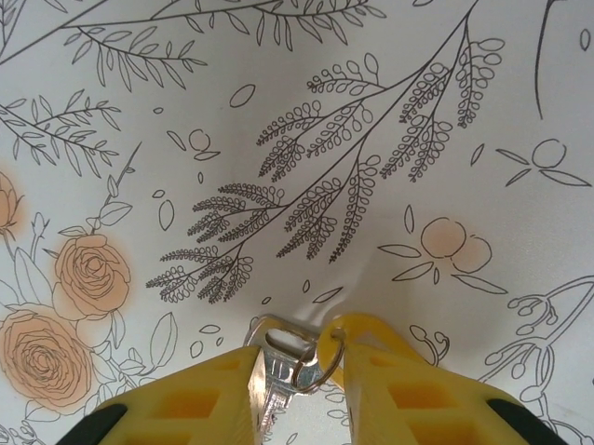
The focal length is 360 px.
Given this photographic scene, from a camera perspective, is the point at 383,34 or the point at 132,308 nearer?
the point at 383,34

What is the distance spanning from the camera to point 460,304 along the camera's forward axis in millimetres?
92

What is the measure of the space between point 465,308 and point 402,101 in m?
0.054

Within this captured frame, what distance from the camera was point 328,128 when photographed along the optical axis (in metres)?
0.090

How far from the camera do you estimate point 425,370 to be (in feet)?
0.241

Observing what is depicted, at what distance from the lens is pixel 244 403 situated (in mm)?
66

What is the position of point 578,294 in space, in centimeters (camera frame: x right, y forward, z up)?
(6.8, 8.6, -1.7)

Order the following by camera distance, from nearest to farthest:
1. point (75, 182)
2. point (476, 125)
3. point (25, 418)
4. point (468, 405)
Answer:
point (468, 405) → point (476, 125) → point (75, 182) → point (25, 418)

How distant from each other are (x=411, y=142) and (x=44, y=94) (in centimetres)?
10.3

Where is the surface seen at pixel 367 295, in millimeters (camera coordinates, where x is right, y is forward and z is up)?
(19, 97, -19)

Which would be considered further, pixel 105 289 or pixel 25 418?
pixel 25 418

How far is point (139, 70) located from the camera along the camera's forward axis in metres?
0.097

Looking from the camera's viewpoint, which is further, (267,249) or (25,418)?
(25,418)

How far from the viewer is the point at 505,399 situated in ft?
0.205

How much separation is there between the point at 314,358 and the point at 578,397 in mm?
68

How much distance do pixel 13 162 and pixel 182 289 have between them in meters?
0.065

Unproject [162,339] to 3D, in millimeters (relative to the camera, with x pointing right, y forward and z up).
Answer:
(-42, 114, -37)

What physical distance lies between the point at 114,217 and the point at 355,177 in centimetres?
7.1

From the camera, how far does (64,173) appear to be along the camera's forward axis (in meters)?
0.108

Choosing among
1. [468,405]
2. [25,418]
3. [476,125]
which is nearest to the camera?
[468,405]

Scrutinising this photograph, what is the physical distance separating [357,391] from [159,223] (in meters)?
0.070

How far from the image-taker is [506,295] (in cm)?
8.9

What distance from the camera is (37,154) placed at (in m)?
0.109
